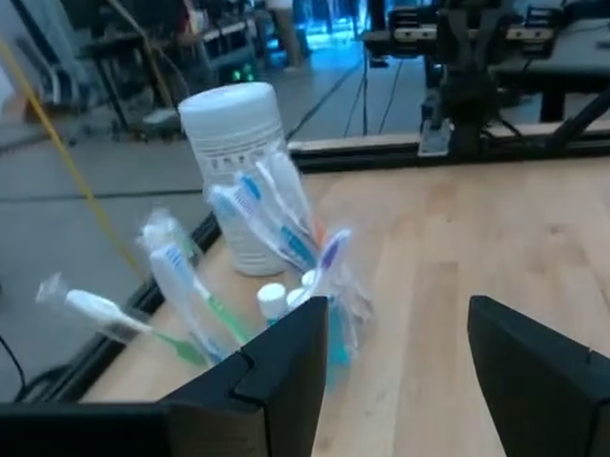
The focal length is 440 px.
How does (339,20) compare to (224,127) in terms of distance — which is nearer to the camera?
(224,127)

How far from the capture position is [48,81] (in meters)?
4.964

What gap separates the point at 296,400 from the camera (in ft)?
0.249

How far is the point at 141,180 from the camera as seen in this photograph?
3.616 m

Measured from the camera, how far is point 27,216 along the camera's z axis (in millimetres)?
3374

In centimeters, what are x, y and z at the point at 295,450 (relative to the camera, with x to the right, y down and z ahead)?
(-0.2, 3.9, 7.6)

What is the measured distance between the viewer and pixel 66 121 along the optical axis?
525.0cm

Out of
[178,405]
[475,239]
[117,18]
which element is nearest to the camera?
[178,405]

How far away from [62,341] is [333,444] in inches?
78.90

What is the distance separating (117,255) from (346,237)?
2.530m

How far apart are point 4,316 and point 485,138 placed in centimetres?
240.7

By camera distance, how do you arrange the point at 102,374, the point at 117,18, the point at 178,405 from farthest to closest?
the point at 117,18
the point at 102,374
the point at 178,405

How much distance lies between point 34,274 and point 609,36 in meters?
2.853

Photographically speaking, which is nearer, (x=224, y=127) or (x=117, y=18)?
(x=224, y=127)

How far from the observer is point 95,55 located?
4.348 m

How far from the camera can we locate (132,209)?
10.267ft

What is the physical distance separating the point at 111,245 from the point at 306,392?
2836mm

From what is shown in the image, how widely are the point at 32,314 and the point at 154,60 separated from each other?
315.9 centimetres

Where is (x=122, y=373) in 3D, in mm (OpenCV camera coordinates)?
(-179, 144, 451)

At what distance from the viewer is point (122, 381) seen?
1.448 feet

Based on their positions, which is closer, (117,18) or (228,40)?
(117,18)

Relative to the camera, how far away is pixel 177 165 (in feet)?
12.304

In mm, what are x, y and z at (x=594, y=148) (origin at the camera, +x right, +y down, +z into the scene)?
(454, -127, 632)
